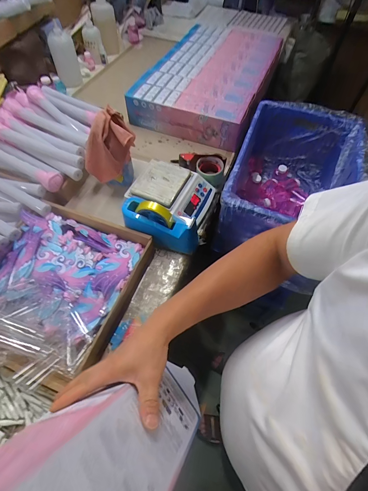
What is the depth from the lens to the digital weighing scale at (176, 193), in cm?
76.0
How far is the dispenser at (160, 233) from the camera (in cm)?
67.3
